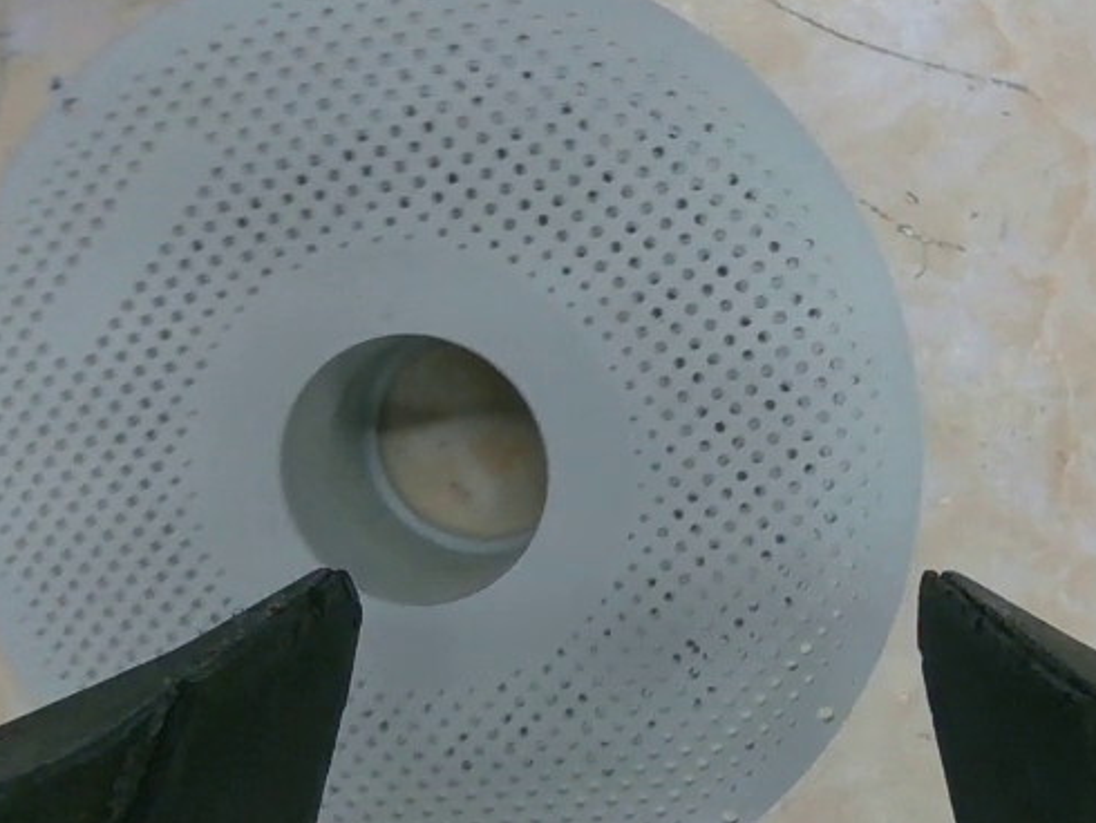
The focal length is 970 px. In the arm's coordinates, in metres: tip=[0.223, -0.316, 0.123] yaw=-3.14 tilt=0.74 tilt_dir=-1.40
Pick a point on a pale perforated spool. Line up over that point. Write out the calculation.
Pale perforated spool: pixel (419, 139)
Spot straight below the gripper: (667, 544)
Error right in the image ≈ -0.047 m
Error up in the image ≈ 0.077 m
Image right, in the arm's axes = (cos(yaw), sin(yaw)) = (cos(-3.14), sin(-3.14)) = (-1.000, -0.002)
Image up, in the arm's axes = (-sin(yaw), cos(yaw)) = (0.002, -1.000)
Move = error right × image right + error up × image up = -0.047 × (-1.000, -0.002) + 0.077 × (0.002, -1.000) = (0.047, -0.077) m
Target = tip + move = (0.223, -0.316) + (0.047, -0.077) = (0.270, -0.393) m
Distance to move = √(0.047² + (-0.077)²) = 0.090 m
Lined up to begin with (within 0.02 m)? 0.090 ≥ 0.02, so no
